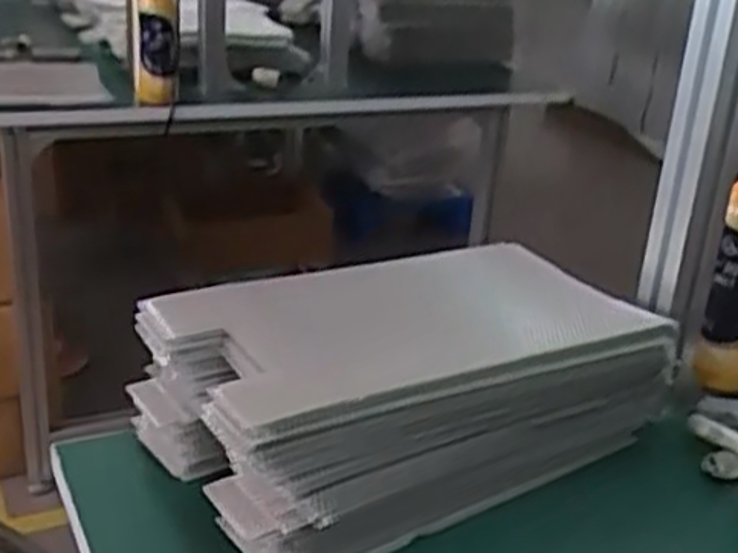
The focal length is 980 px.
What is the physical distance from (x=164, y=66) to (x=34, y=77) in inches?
8.73

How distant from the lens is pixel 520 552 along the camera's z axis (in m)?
0.653

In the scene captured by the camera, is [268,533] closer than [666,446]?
Yes

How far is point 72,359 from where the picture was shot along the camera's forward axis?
2148 millimetres

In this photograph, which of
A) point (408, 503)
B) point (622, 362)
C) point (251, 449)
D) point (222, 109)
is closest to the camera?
point (251, 449)

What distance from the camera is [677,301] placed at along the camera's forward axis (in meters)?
0.788

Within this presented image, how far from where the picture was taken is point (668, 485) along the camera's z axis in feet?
2.421

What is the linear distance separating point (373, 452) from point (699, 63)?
0.381 meters

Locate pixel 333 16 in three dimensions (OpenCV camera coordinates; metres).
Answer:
(-0.076, -0.566, 2.144)

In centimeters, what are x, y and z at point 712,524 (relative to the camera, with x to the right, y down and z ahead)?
(24.6, 17.7, 69.4)

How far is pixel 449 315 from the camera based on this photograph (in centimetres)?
86.8

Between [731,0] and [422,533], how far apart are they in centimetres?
43.9

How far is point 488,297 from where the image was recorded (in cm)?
87.3

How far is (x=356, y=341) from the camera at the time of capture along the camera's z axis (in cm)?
86.1

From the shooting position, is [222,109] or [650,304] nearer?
[650,304]

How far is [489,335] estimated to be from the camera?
883mm

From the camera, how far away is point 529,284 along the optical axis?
87.8cm

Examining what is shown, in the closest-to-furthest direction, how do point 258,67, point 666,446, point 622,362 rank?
point 622,362 → point 666,446 → point 258,67

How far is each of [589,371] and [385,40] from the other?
1.795 meters

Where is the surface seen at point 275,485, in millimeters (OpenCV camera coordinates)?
(-54, 122, 579)

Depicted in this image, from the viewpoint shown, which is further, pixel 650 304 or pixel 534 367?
pixel 650 304

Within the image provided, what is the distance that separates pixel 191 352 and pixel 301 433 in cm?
13.3

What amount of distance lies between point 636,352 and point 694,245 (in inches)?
4.50
